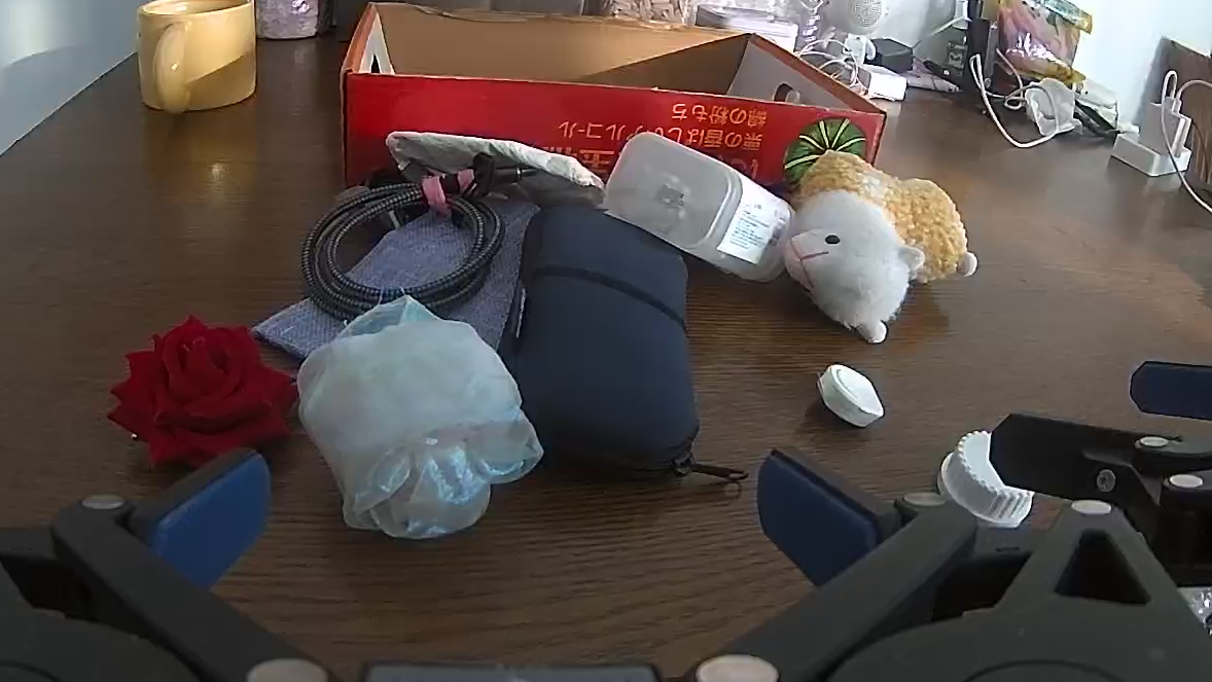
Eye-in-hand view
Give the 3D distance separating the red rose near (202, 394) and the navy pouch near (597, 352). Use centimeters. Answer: ~13.1 cm
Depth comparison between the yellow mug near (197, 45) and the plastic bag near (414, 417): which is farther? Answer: The yellow mug, it's more distant.
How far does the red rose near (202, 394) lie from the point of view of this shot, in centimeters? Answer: Estimated at 22.5 cm.
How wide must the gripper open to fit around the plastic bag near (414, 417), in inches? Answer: Maybe 2.3 in.
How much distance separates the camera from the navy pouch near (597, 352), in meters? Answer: Roughly 0.260 m from the viewpoint.
